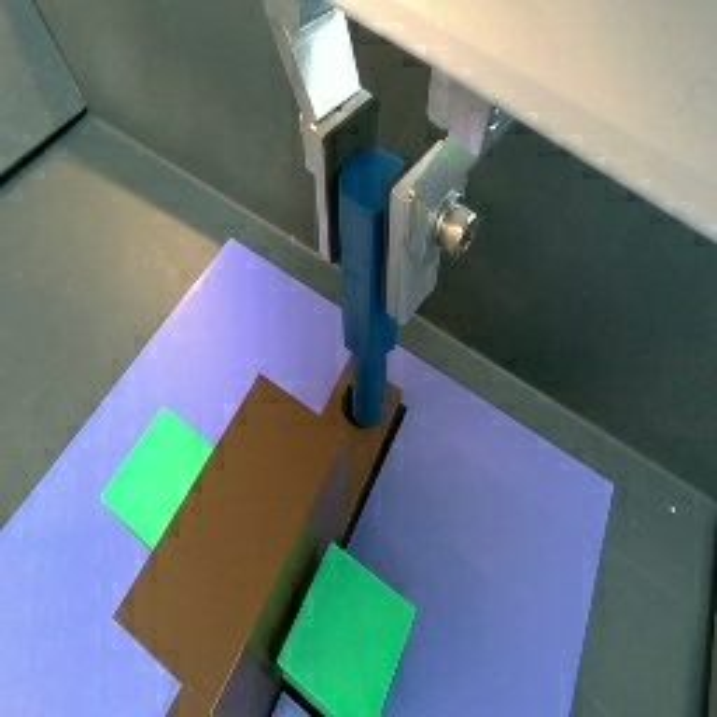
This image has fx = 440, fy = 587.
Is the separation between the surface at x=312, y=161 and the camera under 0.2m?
Yes.
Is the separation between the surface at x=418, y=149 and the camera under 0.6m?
Yes.
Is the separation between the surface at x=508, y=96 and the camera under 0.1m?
Yes.
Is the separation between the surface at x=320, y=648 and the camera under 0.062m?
No.
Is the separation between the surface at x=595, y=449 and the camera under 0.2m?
No.
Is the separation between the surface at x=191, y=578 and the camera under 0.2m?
Yes.
